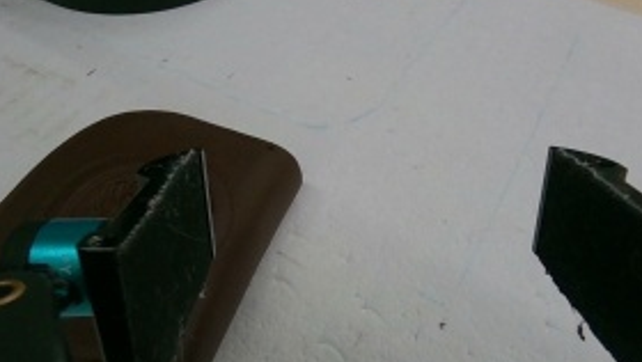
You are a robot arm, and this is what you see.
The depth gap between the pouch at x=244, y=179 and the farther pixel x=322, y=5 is 0.13 metres.
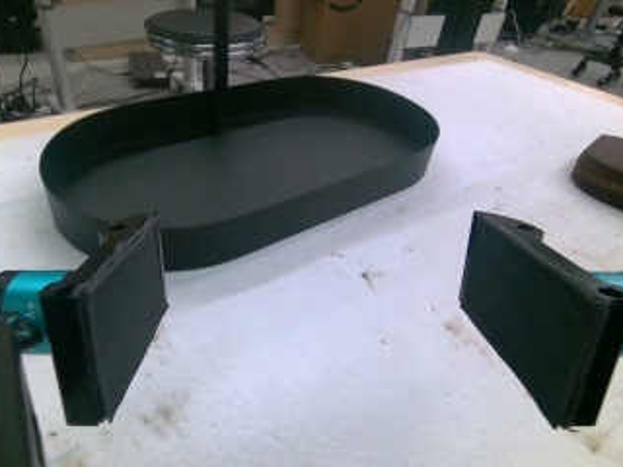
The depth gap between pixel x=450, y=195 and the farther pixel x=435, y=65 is 0.33 metres.
